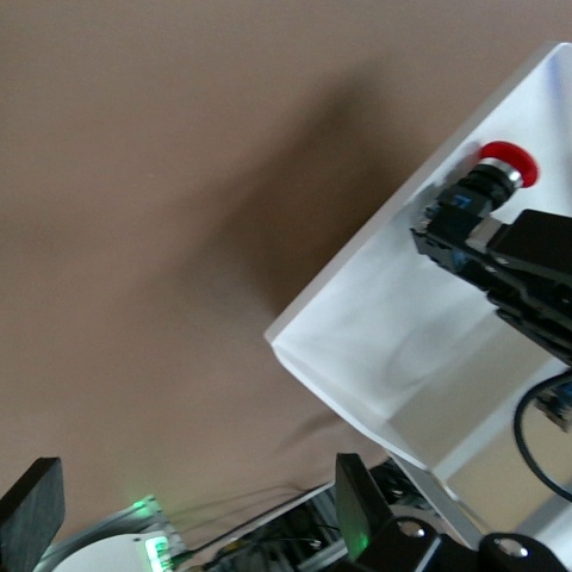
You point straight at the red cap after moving 18.9 cm to the right and 14.1 cm up.
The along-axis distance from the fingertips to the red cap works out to 14.9 cm.
